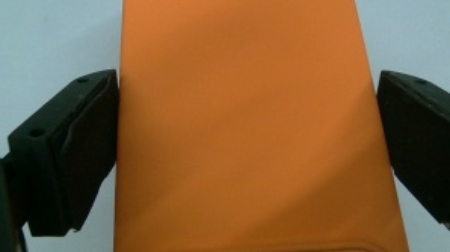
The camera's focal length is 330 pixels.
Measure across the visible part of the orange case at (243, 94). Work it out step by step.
Actual size ≈ 6.8 cm
Opposite edges: (121, 94), (373, 94)
Size in the image = 373 - 121 = 252 px
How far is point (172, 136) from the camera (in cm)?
8.3
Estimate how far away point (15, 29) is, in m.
0.18
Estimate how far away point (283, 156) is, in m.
0.08
